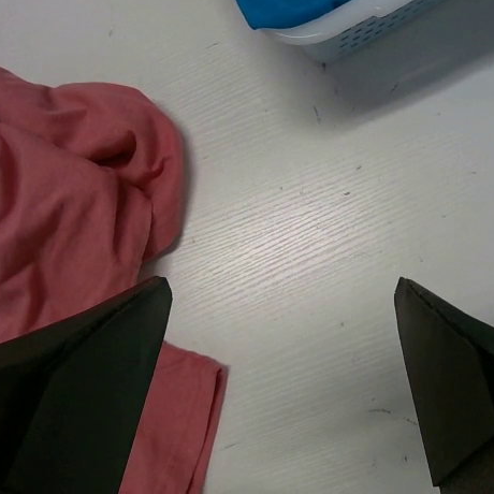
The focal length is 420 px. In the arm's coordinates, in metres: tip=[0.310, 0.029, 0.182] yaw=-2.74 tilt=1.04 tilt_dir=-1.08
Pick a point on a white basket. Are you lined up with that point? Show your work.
White basket: pixel (393, 2)
Spot straight below the gripper: (326, 296)
Offset right in the picture ≈ 0.048 m
Offset up in the picture ≈ 0.158 m
Picture right, in the arm's axes = (cos(yaw), sin(yaw)) = (cos(-2.74), sin(-2.74)) = (-0.920, -0.391)
Picture up, in the arm's axes = (-sin(yaw), cos(yaw)) = (0.391, -0.920)
Move = offset right × picture right + offset up × picture up = 0.048 × (-0.920, -0.391) + 0.158 × (0.391, -0.920) = (0.018, -0.164) m
New position = tip + move = (0.310, 0.029) + (0.018, -0.164) = (0.328, -0.135) m
Length of the move = √(0.018² + (-0.164)²) = 0.165 m
Lined up (within 0.02 m)? 0.165 ≥ 0.02, so no
